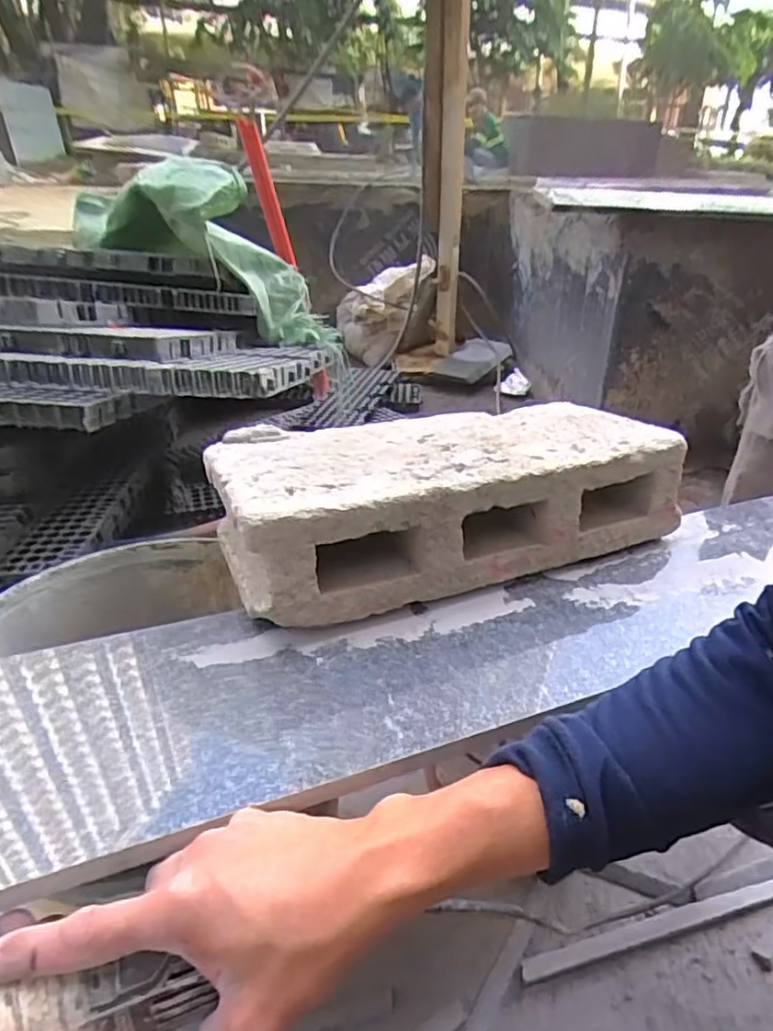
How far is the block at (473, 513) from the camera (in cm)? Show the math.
Opposite edges: (217, 537), (685, 460)
Actual span ~ 43.0 cm
Span in pixels = sqrt((685 - 217)**2 + (537 - 460)**2) = 474 px
Focal length ~ 620 px
Depth = focal length * actual span / span in pixels = 620 * 43.0 / 474 = 56.2 cm
